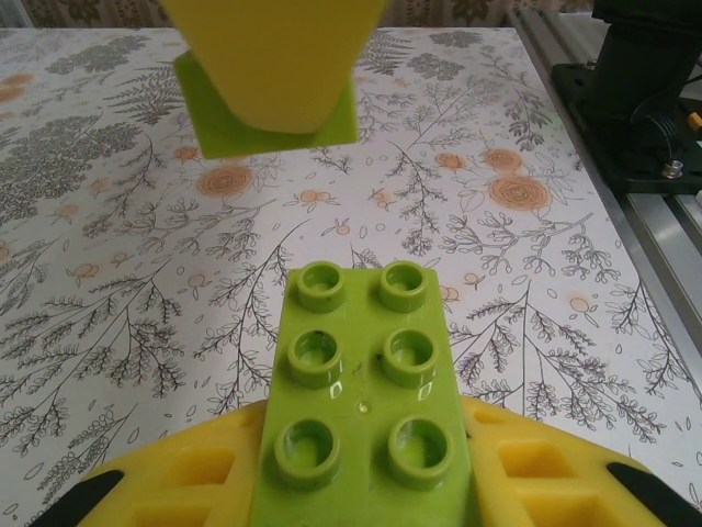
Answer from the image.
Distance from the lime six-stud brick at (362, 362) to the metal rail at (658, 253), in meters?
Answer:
0.240 metres
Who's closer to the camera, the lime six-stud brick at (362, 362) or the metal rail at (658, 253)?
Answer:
the lime six-stud brick
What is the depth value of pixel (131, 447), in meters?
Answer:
0.171 metres
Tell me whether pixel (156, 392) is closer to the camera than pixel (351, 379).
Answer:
no
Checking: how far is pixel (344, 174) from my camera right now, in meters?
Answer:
0.305 metres
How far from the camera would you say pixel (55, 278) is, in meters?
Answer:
0.240 metres
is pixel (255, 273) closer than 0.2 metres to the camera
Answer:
no
